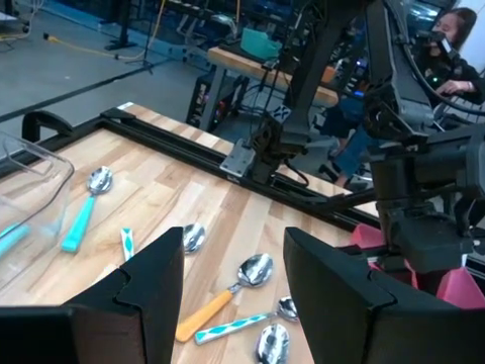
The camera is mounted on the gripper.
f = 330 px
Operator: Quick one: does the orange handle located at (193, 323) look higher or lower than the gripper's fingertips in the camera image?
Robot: lower
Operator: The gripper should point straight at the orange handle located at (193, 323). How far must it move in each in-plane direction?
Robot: left 2.4 cm, down 22.5 cm
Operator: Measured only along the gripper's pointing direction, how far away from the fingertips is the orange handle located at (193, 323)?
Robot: roughly 20.6 cm
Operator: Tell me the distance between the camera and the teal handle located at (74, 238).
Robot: roughly 43.0 cm
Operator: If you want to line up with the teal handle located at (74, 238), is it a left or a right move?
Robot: left
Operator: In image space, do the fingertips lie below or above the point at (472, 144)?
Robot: below
